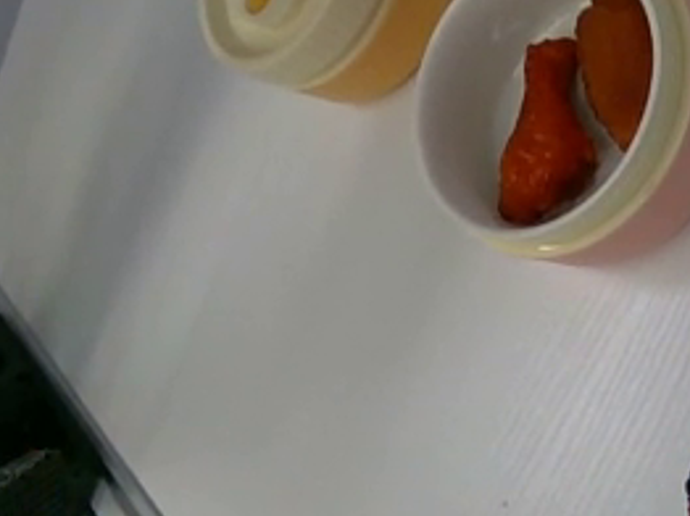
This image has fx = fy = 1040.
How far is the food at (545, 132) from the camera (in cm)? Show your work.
Real size: about 2.7 cm
Edges: (513, 130), (587, 135)
Apparent size = sqrt((587 - 513)^2 + (135 - 130)^2) = 74 px
Depth = focal length * real size / apparent size = 1040 * 2.7 / 74 = 37.9 cm
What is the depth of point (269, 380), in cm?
53.8
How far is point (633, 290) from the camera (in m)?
0.390
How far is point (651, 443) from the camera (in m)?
0.379
